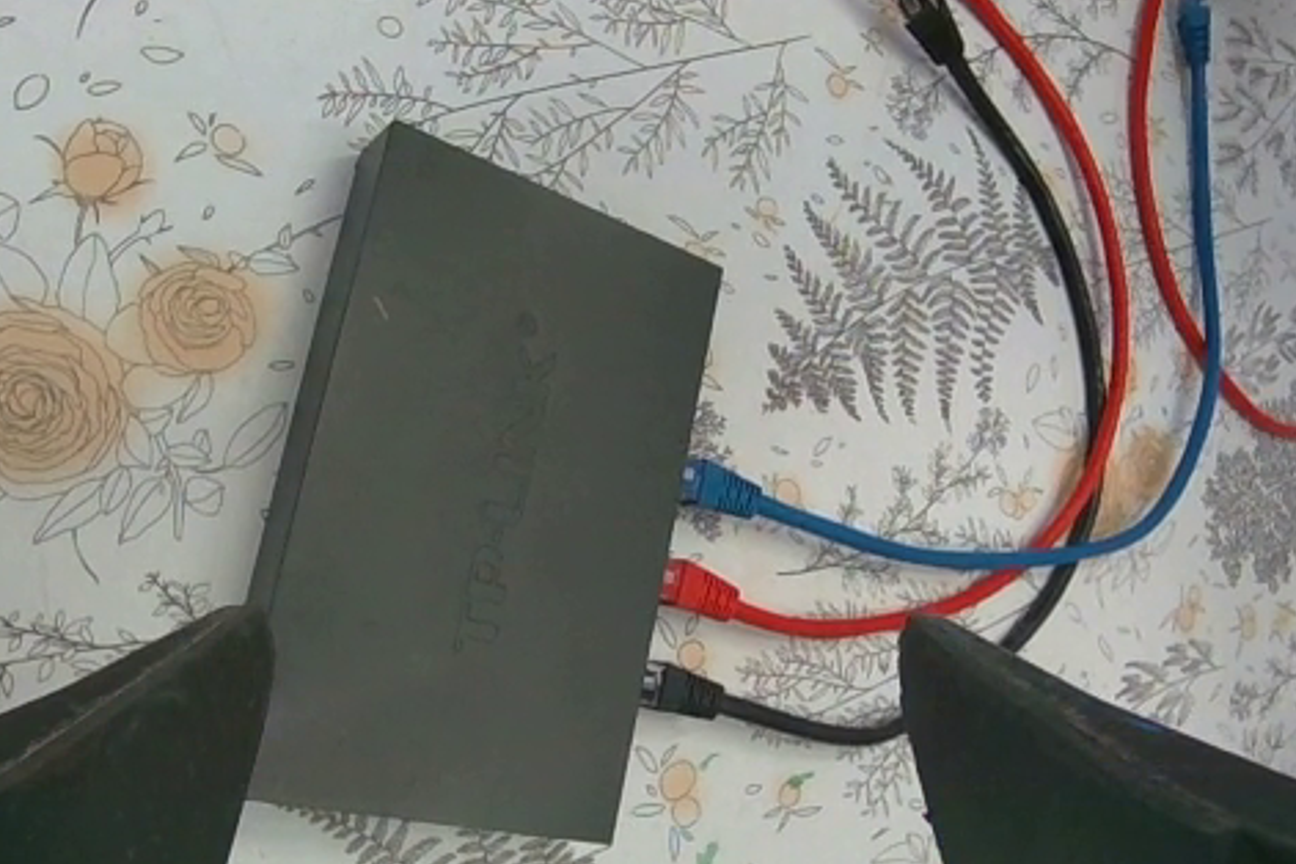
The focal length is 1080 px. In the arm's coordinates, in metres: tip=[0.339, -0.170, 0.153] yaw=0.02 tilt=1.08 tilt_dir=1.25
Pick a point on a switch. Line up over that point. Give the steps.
Switch: at (493, 502)
Going straight down, the gripper lands at: (332, 628)
Error right in the picture ~ 0.039 m
Error up in the picture ~ 0.030 m
Picture right, in the arm's axes = (cos(yaw), sin(yaw)) = (cos(0.02), sin(0.02)) = (1.000, 0.020)
Picture up, in the arm's axes = (-sin(yaw), cos(yaw)) = (-0.020, 1.000)
Move = error right * picture right + error up * picture up = 0.039 * (1.000, 0.020) + 0.030 * (-0.020, 1.000) = (0.038, 0.031) m
Target = tip + move = (0.339, -0.170) + (0.038, 0.031) = (0.377, -0.139) m
Length of the move = sqrt(0.038**2 + 0.031**2) = 0.049 m
Lined up to begin with (within 0.02 m)? 0.049 >= 0.02, so no
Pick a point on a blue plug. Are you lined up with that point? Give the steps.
Blue plug: at (719, 491)
Going straight down, the gripper lands at: (332, 628)
Error right in the picture ~ 0.113 m
Error up in the picture ~ 0.039 m
Picture right, in the arm's axes = (cos(yaw), sin(yaw)) = (cos(0.02), sin(0.02)) = (1.000, 0.020)
Picture up, in the arm's axes = (-sin(yaw), cos(yaw)) = (-0.020, 1.000)
Move = error right * picture right + error up * picture up = 0.113 * (1.000, 0.020) + 0.039 * (-0.020, 1.000) = (0.112, 0.041) m
Target = tip + move = (0.339, -0.170) + (0.112, 0.041) = (0.451, -0.129) m
Length of the move = sqrt(0.112**2 + 0.041**2) = 0.119 m
Lined up (within 0.02 m)? 0.119 >= 0.02, so no
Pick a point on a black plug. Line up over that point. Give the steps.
Black plug: at (683, 689)
Going straight down, the gripper lands at: (332, 628)
Error right in the picture ~ 0.103 m
Error up in the picture ~ -0.017 m
Picture right, in the arm's axes = (cos(yaw), sin(yaw)) = (cos(0.02), sin(0.02)) = (1.000, 0.020)
Picture up, in the arm's axes = (-sin(yaw), cos(yaw)) = (-0.020, 1.000)
Move = error right * picture right + error up * picture up = 0.103 * (1.000, 0.020) + (-0.017) * (-0.020, 1.000) = (0.103, -0.015) m
Target = tip + move = (0.339, -0.170) + (0.103, -0.015) = (0.442, -0.185) m
Length of the move = sqrt(0.103**2 + (-0.015)**2) = 0.104 m
Lined up to begin with (within 0.02 m)? 0.104 >= 0.02, so no
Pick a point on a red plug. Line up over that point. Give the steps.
Red plug: at (697, 584)
Going straight down, the gripper lands at: (332, 628)
Error right in the picture ~ 0.106 m
Error up in the picture ~ 0.012 m
Picture right, in the arm's axes = (cos(yaw), sin(yaw)) = (cos(0.02), sin(0.02)) = (1.000, 0.020)
Picture up, in the arm's axes = (-sin(yaw), cos(yaw)) = (-0.020, 1.000)
Move = error right * picture right + error up * picture up = 0.106 * (1.000, 0.020) + 0.012 * (-0.020, 1.000) = (0.106, 0.014) m
Target = tip + move = (0.339, -0.170) + (0.106, 0.014) = (0.445, -0.156) m
Length of the move = sqrt(0.106**2 + 0.014**2) = 0.107 m
Lined up to begin with (within 0.02 m)? 0.107 >= 0.02, so no
